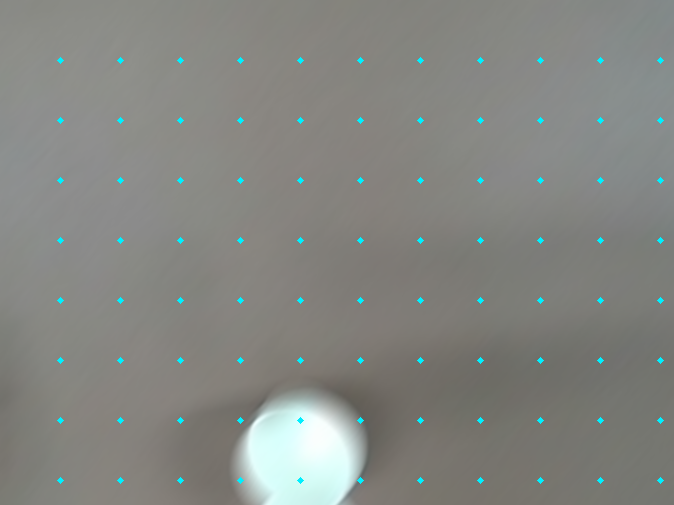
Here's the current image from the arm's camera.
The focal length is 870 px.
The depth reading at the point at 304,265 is 25 in.
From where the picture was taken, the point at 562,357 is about 26 in away.
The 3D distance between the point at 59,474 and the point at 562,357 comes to 15 in.
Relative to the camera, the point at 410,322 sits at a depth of 26 in.
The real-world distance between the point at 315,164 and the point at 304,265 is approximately 3 in.
